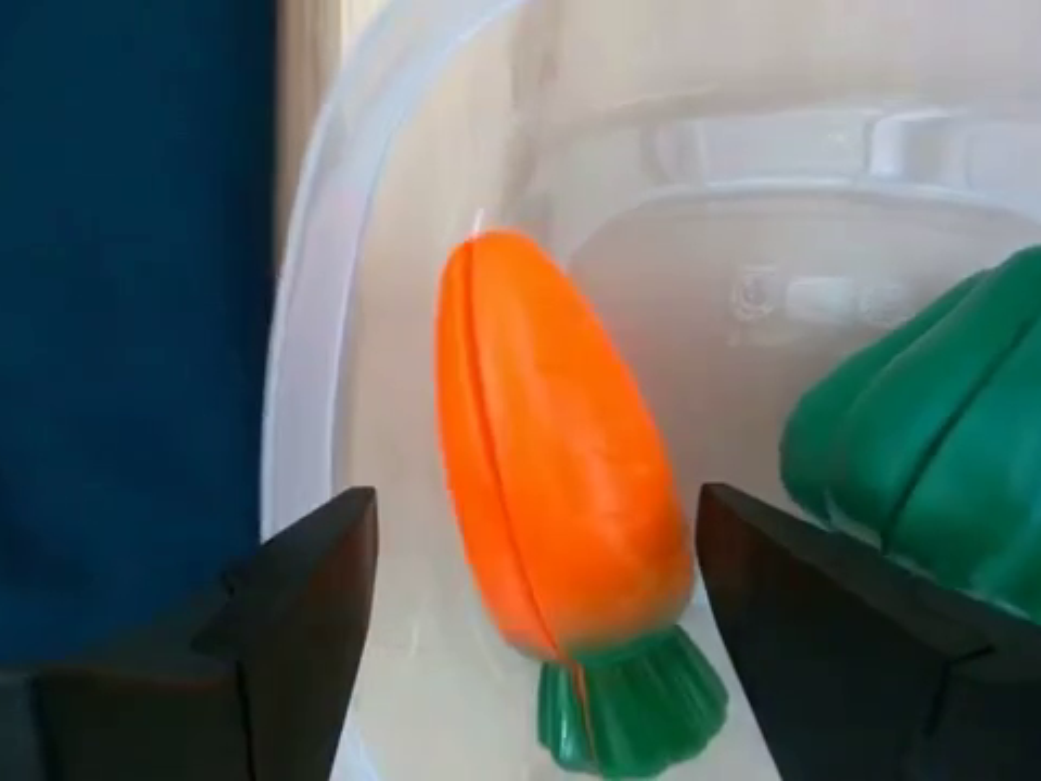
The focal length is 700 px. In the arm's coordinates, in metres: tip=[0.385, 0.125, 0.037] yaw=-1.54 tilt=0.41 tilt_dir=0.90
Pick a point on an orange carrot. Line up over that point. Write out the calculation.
Orange carrot: at (554, 454)
Where the gripper would land: (535, 512)
Gap right in the picture: about 0.004 m
Gap up in the picture: about 0.011 m
Picture right, in the arm's axes = (cos(yaw), sin(yaw)) = (cos(-1.54), sin(-1.54)) = (0.031, -1.000)
Picture up, in the arm's axes = (-sin(yaw), cos(yaw)) = (1.000, 0.031)
Move = gap right * picture right + gap up * picture up = 0.004 * (0.031, -1.000) + 0.011 * (1.000, 0.031) = (0.011, -0.004) m
Goal = tip + move = (0.385, 0.125) + (0.011, -0.004) = (0.396, 0.121) m
Distance to move = sqrt(0.011^2 + (-0.004)^2) = 0.012 m
Lined up before moving (within 0.02 m)? 0.012 < 0.02, so yes
